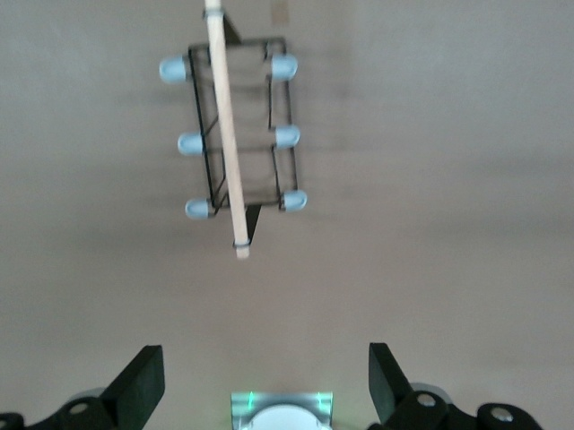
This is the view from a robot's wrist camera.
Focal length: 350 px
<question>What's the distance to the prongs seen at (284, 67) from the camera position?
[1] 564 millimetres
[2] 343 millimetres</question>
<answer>[2]</answer>
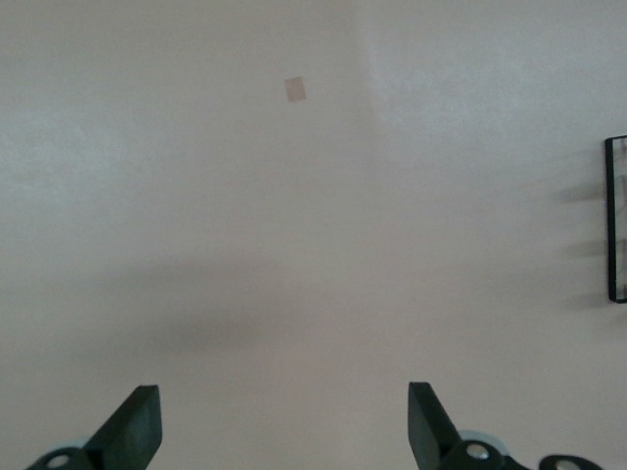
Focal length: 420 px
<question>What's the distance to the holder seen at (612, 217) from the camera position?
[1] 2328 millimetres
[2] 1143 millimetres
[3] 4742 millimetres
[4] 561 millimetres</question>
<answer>[4]</answer>
